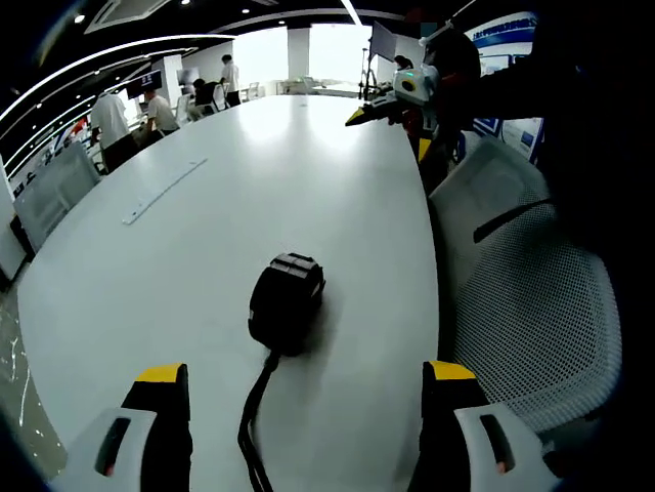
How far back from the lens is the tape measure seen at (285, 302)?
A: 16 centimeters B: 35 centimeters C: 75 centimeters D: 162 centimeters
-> A
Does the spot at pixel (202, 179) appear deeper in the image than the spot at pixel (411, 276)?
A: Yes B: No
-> A
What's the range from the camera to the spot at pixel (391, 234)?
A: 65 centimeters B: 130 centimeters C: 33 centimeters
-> C
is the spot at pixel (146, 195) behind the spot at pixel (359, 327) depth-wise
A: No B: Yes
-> B
